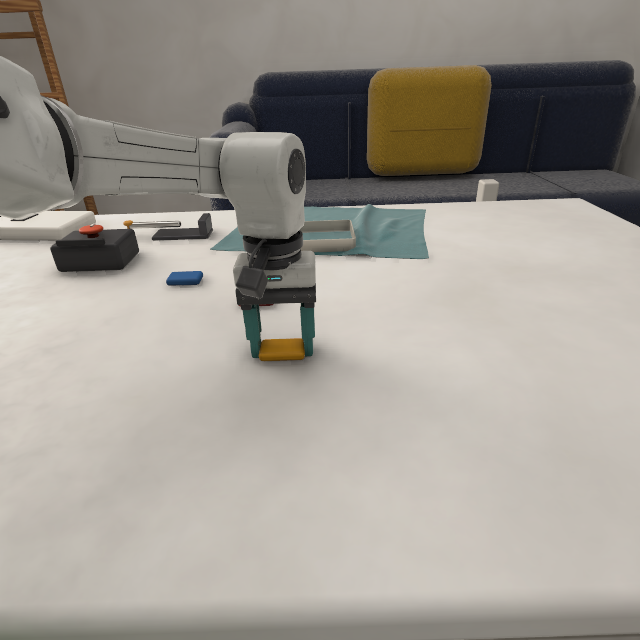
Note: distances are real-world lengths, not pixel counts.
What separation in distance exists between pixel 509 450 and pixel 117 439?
1.302ft

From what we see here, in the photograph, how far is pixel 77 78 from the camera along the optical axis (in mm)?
2940

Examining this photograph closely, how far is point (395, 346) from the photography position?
59.3 centimetres

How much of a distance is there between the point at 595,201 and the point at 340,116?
1.577 meters

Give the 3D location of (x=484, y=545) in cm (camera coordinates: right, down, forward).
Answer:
(12.9, 17.7, 34.5)

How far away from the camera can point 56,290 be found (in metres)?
0.783

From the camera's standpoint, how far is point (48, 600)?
318 mm

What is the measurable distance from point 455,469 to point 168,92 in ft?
10.809

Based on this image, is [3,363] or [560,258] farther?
[560,258]

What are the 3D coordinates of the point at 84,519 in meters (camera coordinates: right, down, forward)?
(-0.202, 0.171, 0.376)

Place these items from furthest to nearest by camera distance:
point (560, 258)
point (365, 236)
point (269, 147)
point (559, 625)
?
point (365, 236)
point (560, 258)
point (269, 147)
point (559, 625)

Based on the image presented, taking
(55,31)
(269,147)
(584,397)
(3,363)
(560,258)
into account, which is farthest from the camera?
(55,31)

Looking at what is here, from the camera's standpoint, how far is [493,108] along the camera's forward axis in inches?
108.80

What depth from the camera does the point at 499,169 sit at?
294.9cm

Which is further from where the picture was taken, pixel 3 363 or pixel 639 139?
pixel 639 139

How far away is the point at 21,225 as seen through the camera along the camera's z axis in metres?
1.020

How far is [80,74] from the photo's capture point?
115.32 inches

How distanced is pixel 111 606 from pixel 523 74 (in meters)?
3.257

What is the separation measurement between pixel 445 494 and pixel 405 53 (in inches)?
125.66

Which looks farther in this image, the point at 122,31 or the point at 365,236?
the point at 122,31

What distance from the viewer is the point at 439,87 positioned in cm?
255.8

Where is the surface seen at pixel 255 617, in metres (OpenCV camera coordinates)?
(-0.045, 0.210, 0.309)

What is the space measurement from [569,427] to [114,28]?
3.450 meters
